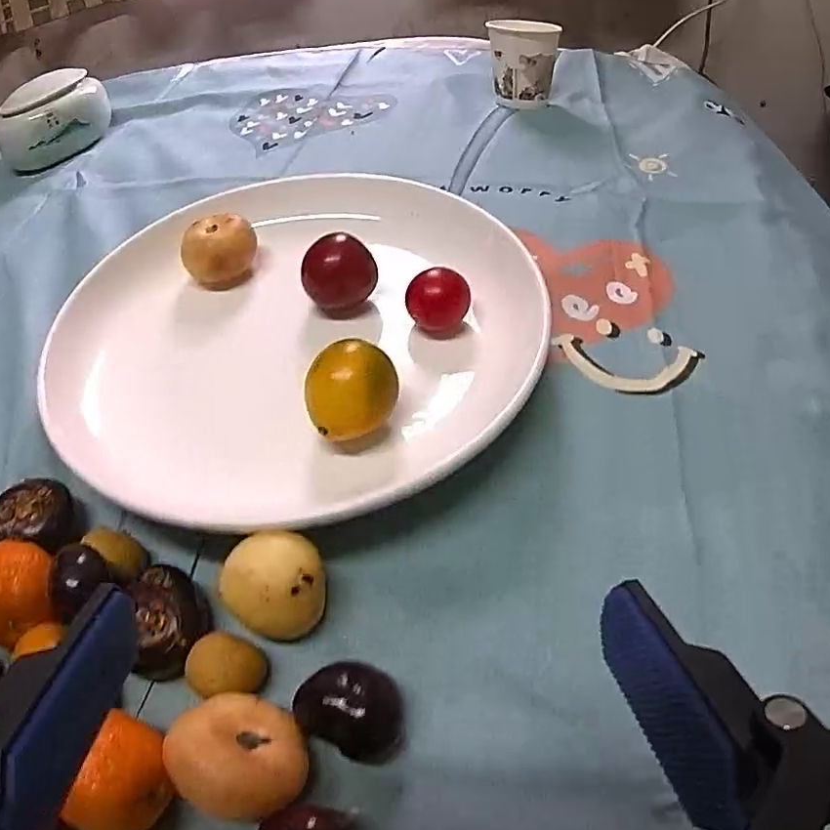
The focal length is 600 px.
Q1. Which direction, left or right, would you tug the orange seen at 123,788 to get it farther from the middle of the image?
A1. Left.

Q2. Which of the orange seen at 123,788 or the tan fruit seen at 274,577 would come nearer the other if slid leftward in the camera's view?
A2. The tan fruit.

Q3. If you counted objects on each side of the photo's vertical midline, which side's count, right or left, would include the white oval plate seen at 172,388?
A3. Left.

